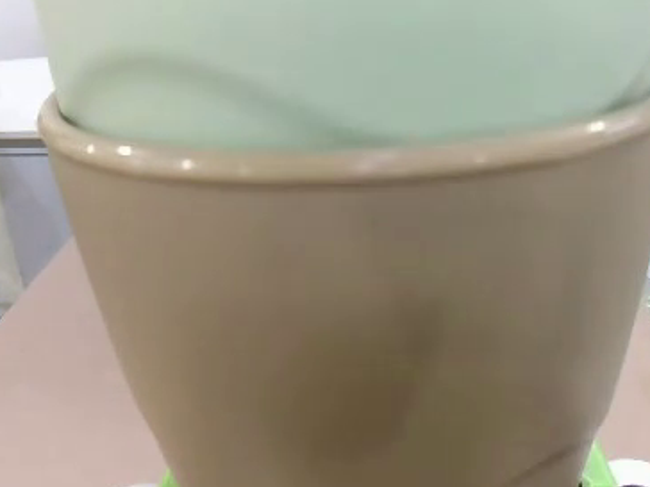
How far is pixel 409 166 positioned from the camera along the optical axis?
51mm

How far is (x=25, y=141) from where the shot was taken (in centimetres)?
107.6

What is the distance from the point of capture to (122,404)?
46.7cm

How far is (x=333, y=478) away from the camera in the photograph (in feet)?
0.23

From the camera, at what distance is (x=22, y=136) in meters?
1.06
